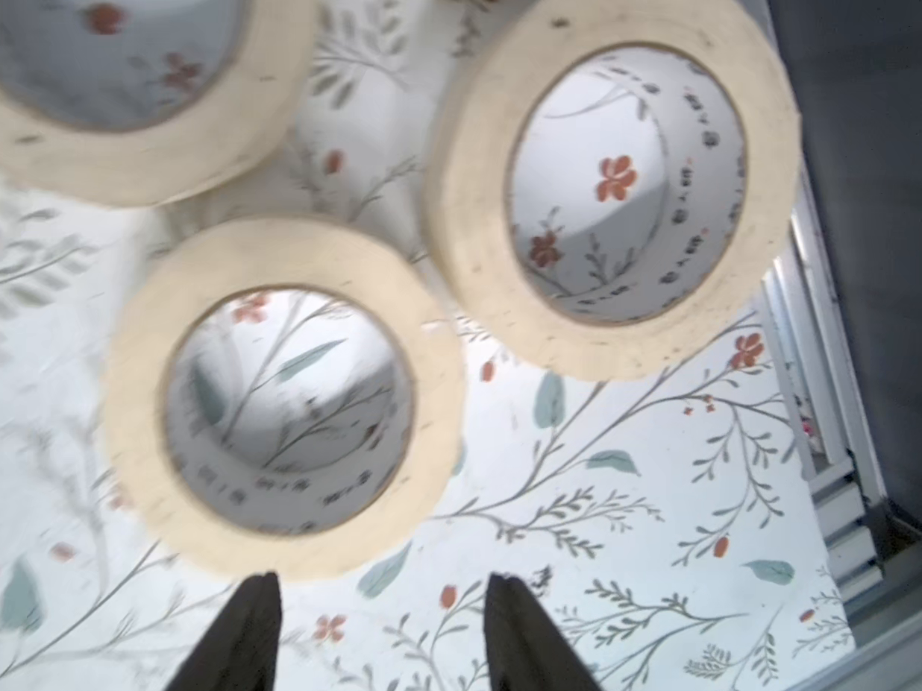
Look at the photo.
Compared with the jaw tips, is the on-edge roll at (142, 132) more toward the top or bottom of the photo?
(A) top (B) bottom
A

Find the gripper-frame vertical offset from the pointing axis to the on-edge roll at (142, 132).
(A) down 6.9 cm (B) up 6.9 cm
B

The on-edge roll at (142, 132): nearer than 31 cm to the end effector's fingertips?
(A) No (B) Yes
B

